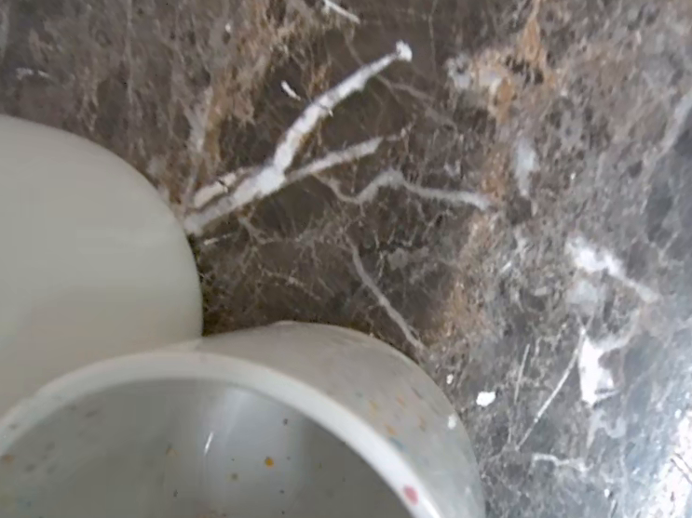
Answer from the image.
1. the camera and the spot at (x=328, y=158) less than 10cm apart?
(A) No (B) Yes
(A) No
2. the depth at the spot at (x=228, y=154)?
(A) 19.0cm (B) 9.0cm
(A) 19.0cm
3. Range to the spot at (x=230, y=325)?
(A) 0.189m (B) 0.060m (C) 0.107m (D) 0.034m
(A) 0.189m
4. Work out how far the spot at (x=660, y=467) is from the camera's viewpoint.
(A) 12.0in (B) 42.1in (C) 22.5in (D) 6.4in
(D) 6.4in
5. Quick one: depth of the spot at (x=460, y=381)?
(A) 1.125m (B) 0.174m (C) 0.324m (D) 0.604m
(B) 0.174m
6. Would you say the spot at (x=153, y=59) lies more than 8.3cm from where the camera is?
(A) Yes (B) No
(A) Yes
